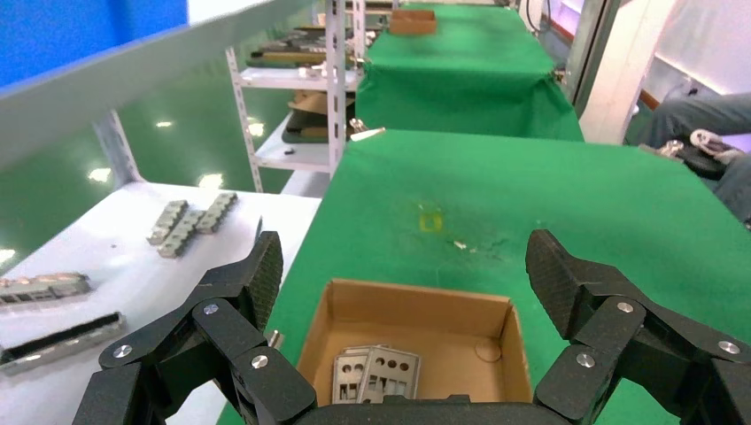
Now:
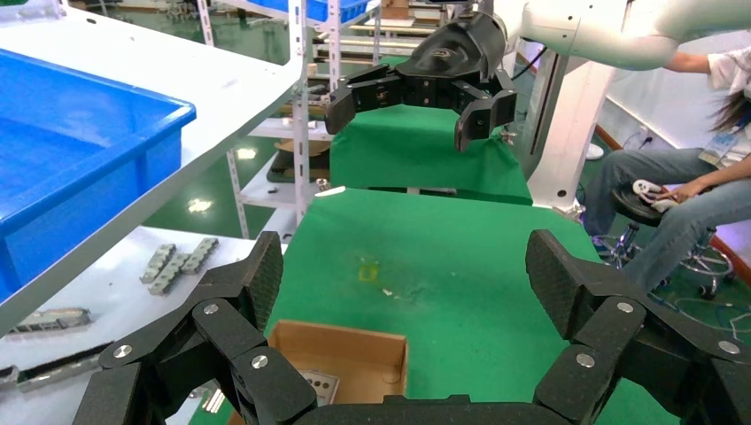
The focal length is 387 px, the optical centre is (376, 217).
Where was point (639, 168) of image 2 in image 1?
[697, 117]
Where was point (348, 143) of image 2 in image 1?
[376, 90]
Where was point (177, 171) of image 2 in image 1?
[184, 30]
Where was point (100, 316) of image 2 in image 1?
[102, 283]
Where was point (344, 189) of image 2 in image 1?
[383, 130]
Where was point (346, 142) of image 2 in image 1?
[374, 88]
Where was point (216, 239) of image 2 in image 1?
[234, 194]
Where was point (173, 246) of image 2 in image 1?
[184, 203]
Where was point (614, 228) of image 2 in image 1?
hidden
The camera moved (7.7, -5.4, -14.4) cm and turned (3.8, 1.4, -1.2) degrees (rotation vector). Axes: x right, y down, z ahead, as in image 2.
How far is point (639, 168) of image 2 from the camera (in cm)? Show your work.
In image 1: (697, 117)
Lens distortion: small
Corrected for the turn = (697, 117) rotated by (-3.8, -1.4, 1.2) degrees = (679, 152)
Shift in x = 679 - 639 = 40 px
Pixels from centre = 679 - 376 = 303 px
Depth = (focal length * move right - pixels from centre * move ahead) / shift = (387 * 7.7 - 303 * (-14.4)) / 40 = (2979.9 - (-4363.2)) / 40 = 7343.1 / 40 = 183.6 cm
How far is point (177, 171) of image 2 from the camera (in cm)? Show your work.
In image 1: (184, 30)
Lens distortion: small
Corrected for the turn = (184, 30) rotated by (-3.8, -1.4, 1.2) degrees = (182, 55)
Shift in y = 55 - 171 = -116 px
Pixels from centre = 55 - 217 = -162 px
Depth = (focal length * move down - pixels from centre * move ahead) / shift = (387 * (-5.4) - (-162) * (-14.4)) / (-116) = (-2089.8 - 2332.8) / (-116) = -4422.6 / (-116) = 38.1 cm
